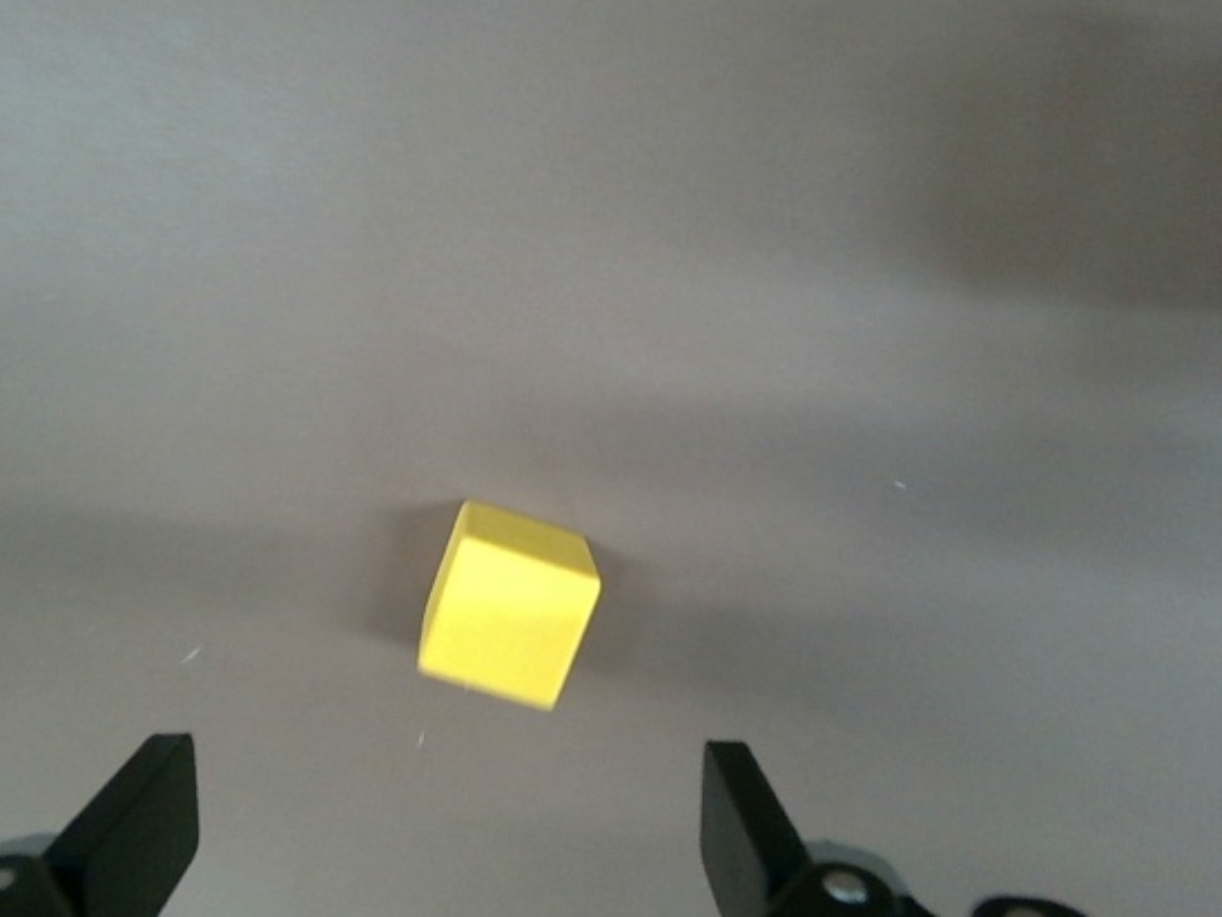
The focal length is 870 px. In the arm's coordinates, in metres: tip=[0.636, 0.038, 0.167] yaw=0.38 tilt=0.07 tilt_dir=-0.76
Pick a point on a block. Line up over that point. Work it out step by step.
Block: pixel (509, 605)
Where the gripper would land: (466, 562)
Error right in the picture: about 0.014 m
Error up in the picture: about -0.016 m
Picture right, in the arm's axes = (cos(yaw), sin(yaw)) = (cos(0.38), sin(0.38)) = (0.929, 0.371)
Picture up, in the arm's axes = (-sin(yaw), cos(yaw)) = (-0.371, 0.929)
Move = error right * picture right + error up * picture up = 0.014 * (0.929, 0.371) + (-0.016) * (-0.371, 0.929) = (0.019, -0.010) m
New position = tip + move = (0.636, 0.038) + (0.019, -0.010) = (0.655, 0.028) m
Length of the move = sqrt(0.019^2 + (-0.010)^2) = 0.021 m
Lined up before moving (within 0.02 m)? 0.021 >= 0.02, so no
